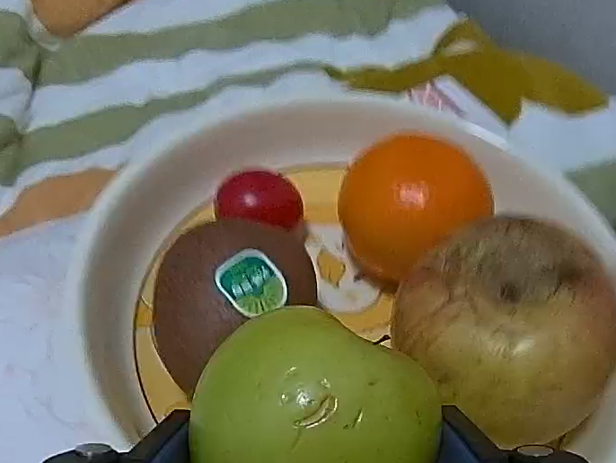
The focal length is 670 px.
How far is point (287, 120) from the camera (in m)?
0.28
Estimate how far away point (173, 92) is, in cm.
62.1
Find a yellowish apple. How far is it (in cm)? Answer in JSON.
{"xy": [506, 324], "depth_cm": 17.9}
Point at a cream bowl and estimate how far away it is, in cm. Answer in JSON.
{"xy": [102, 293], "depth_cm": 21.6}
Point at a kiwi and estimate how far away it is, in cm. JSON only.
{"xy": [228, 288], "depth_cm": 19.6}
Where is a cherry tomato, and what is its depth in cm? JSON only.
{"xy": [259, 198], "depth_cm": 24.5}
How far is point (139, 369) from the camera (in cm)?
21.7
